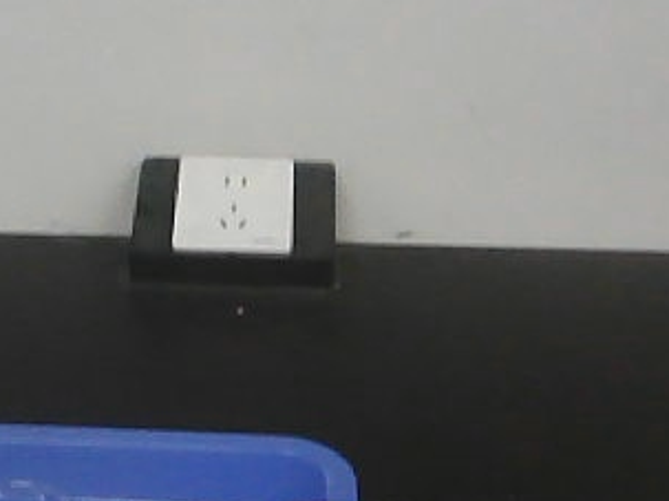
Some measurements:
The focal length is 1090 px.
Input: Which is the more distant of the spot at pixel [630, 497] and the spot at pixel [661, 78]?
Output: the spot at pixel [661, 78]
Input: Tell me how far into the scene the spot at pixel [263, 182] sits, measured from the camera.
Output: 83 cm
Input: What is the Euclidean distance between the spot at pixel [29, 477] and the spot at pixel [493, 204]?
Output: 46 cm
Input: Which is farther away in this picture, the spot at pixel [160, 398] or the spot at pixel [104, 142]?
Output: the spot at pixel [104, 142]
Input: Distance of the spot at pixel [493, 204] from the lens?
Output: 87 cm
